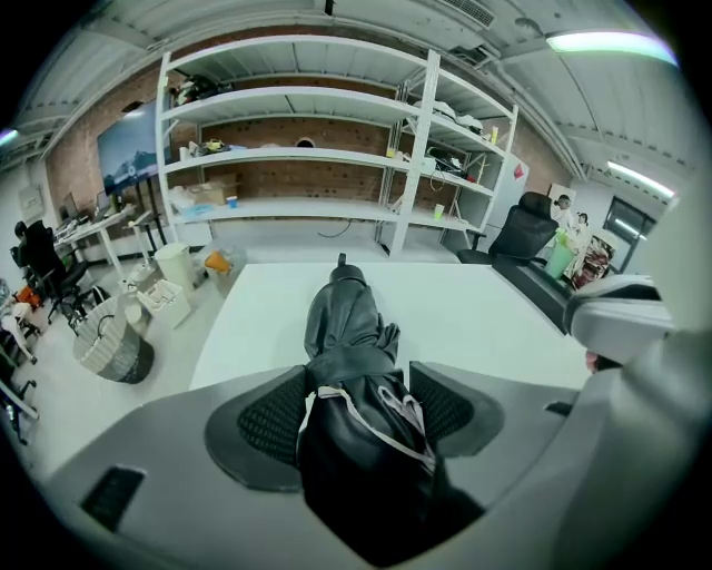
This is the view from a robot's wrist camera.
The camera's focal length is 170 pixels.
As far as I can tell, the surface at (322, 137) is 1.31m from the camera.
The surface at (317, 164) appears at a camera distance of 1.46m.
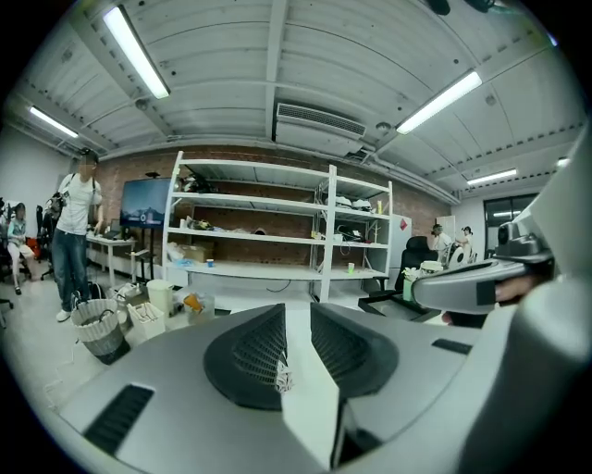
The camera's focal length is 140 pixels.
As far as I can tell, the surface at (287, 150) is 2.19m from the camera.
The surface at (292, 330) appears at a camera distance of 0.37m.
